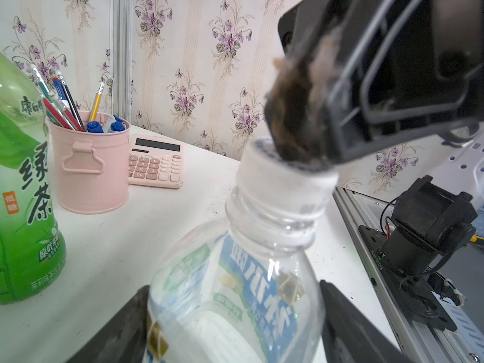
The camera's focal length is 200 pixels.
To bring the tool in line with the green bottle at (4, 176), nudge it left.
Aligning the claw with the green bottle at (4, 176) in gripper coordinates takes 16.1 cm to the left and 2.6 cm up.
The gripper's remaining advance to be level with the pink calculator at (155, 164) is 33.3 cm.
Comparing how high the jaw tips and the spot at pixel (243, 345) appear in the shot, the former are higher.
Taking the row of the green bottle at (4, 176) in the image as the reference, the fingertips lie below it.
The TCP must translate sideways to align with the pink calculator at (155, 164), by 17.3 cm to the left.
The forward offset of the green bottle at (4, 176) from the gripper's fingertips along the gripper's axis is 6.4 cm.
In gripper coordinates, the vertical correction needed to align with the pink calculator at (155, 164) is 7.8 cm down.
